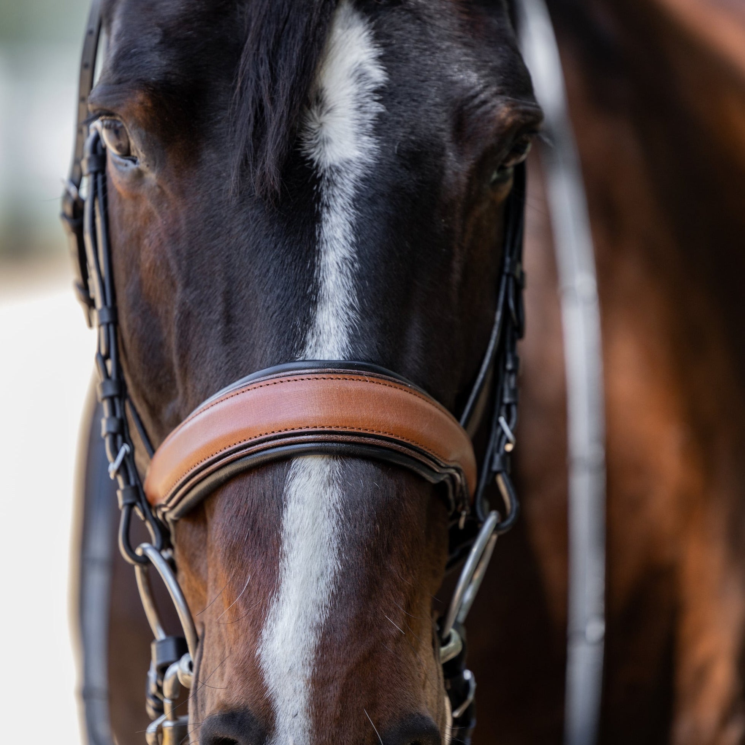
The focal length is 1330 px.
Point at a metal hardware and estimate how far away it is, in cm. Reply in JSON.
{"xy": [471, 575], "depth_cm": 61.4}
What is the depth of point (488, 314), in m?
0.654
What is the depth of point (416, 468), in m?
0.563
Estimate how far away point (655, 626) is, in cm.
83.1
